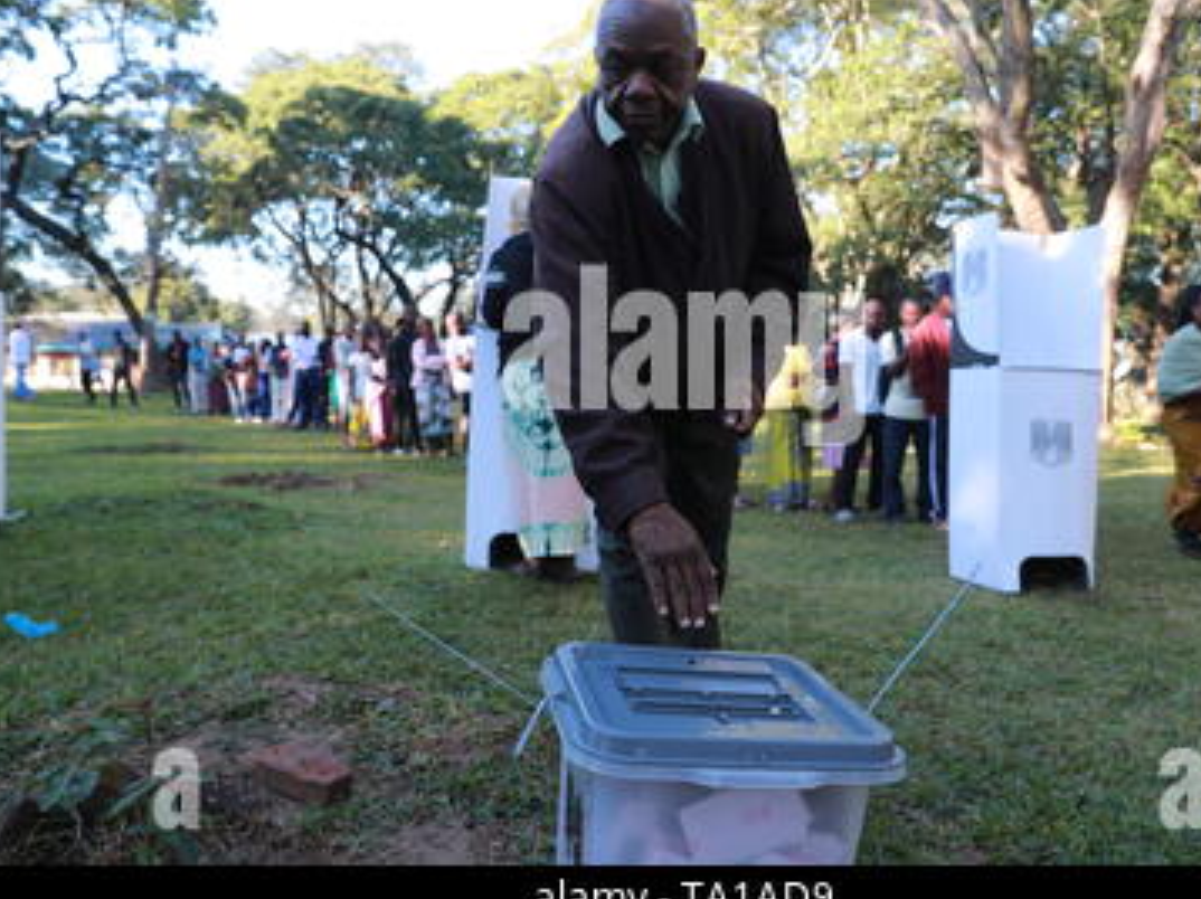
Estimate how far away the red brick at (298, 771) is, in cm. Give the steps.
Endpoints: (248, 770), (353, 771)
Physical span ≈ 26.4 cm
Apparent span = √((353 − 248)² + (771 − 770)²) = 105 px
Focal length ≈ 1000 px
Distance from the camera = focal length × physical span ÷ apparent span = 1000 × 26.4 ÷ 105 = 251.4 cm
